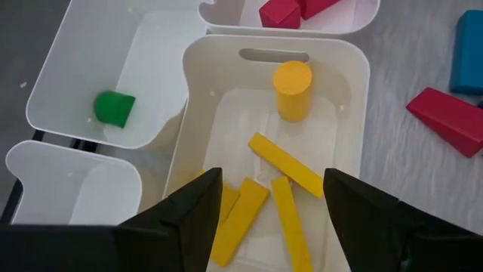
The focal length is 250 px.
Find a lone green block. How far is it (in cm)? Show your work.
Position in the image: (114, 107)
Opposite edges: (108, 123), (117, 92)
Size in the image = sqrt((117 - 108)**2 + (123 - 92)**2) = 32 px
Actual size ~ 3.6 cm
Depth = focal length * actual size / size in the image = 250 * 3.6 / 32 = 28.1 cm
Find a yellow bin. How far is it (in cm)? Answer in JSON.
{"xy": [355, 90], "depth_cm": 18.3}
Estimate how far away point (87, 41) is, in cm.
25.3
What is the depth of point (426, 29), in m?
0.238
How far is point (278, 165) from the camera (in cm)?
21.4
